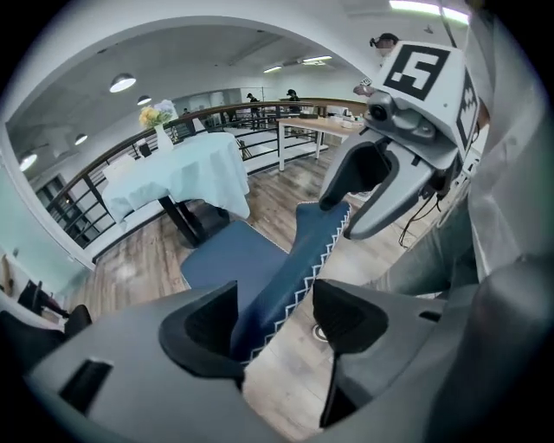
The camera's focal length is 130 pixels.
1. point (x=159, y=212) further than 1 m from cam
yes
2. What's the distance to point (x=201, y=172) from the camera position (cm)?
about 53.6 cm
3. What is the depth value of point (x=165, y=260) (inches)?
about 37.1 in
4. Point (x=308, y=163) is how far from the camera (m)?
about 2.170 m
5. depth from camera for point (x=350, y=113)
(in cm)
about 222.8 cm
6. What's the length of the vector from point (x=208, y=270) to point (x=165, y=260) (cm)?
about 84.6 cm
